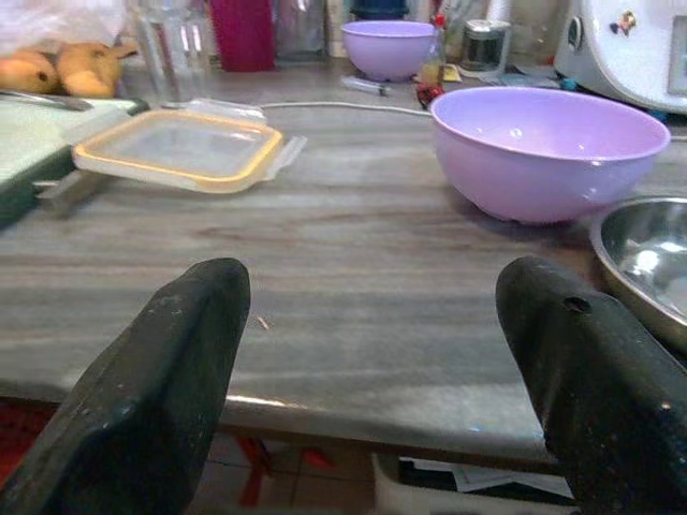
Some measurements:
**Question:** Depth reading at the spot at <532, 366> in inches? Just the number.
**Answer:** 3.4

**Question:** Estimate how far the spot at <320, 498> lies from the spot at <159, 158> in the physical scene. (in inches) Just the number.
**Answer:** 28.7

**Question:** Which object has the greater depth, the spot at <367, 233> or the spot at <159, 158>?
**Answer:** spot at <159, 158>

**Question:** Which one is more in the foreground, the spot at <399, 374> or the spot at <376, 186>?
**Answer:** spot at <399, 374>

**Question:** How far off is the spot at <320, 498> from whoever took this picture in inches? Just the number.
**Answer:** 32.2

